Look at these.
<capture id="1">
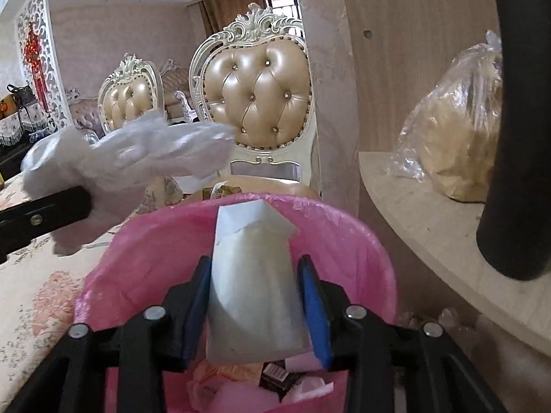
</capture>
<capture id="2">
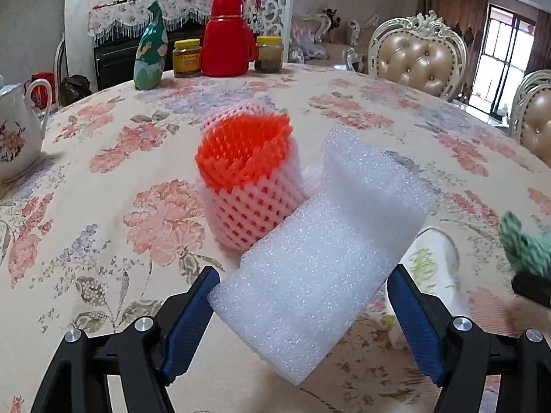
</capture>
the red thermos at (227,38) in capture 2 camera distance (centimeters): 60
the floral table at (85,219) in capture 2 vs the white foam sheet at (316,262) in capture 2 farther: floral table
